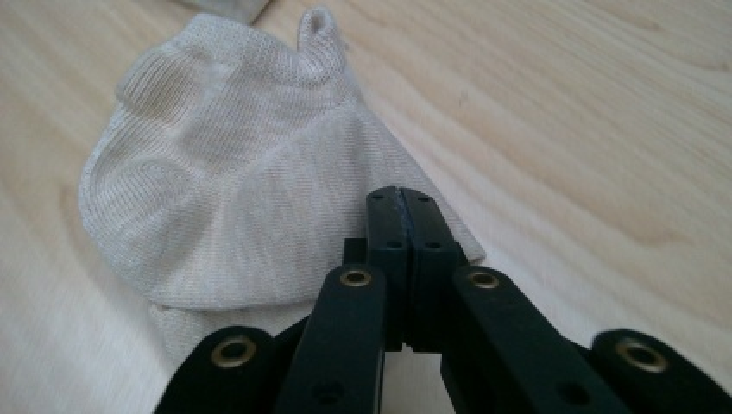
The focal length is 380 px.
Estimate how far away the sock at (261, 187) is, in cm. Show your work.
Real size: about 8.3 cm
Edges: (123, 276), (373, 116)
Size in the image = sqrt((373 - 123)^2 + (276 - 116)^2) = 297 px
Distance = focal length * real size / size in the image = 380 * 8.3 / 297 = 10.6 cm
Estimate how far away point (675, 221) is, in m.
0.13
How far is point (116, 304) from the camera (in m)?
0.10
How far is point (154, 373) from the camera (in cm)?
9.4
